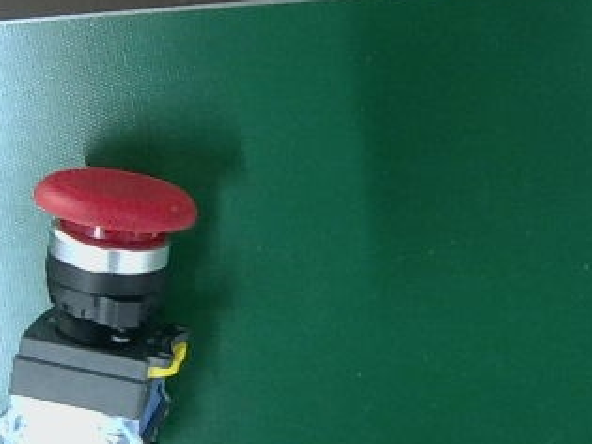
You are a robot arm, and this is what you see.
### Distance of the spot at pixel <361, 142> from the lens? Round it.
23 cm

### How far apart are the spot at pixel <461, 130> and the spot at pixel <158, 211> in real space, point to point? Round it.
8 cm

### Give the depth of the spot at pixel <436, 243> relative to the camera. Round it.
23 cm

